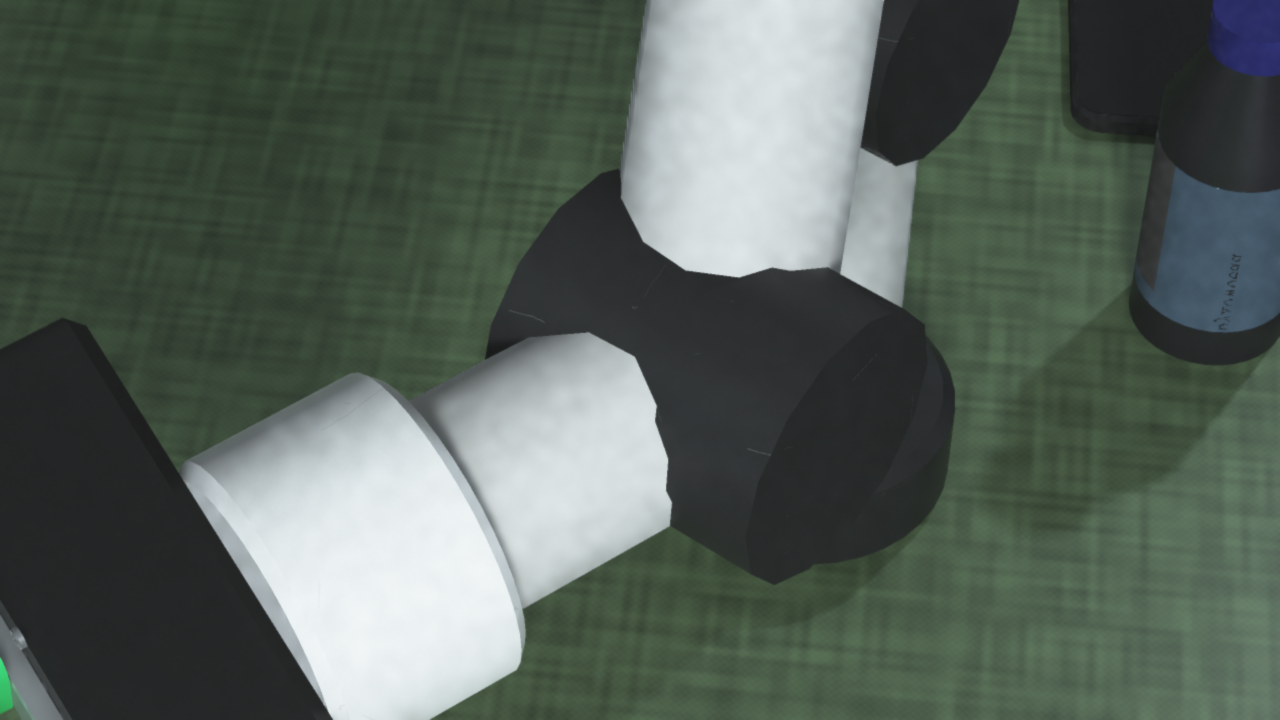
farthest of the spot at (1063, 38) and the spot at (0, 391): The spot at (1063, 38)
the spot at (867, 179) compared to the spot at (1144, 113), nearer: The spot at (867, 179)
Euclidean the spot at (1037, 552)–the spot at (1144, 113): 196 mm
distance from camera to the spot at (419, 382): 1125 mm
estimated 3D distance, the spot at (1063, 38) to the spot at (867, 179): 280 mm
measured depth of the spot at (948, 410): 1076 mm
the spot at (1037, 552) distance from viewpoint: 1081 mm
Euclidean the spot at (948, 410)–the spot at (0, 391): 381 mm
